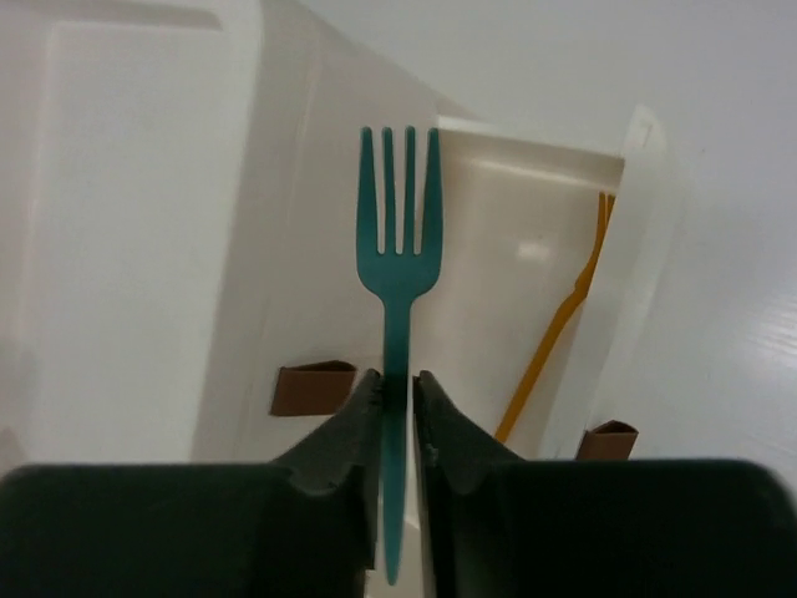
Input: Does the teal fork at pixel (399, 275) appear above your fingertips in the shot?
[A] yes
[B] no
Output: A
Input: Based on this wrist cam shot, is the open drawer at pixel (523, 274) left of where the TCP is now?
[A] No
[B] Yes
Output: A
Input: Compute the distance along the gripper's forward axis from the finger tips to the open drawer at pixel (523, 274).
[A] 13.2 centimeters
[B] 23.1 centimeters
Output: A
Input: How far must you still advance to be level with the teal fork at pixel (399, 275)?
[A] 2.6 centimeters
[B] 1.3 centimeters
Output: B
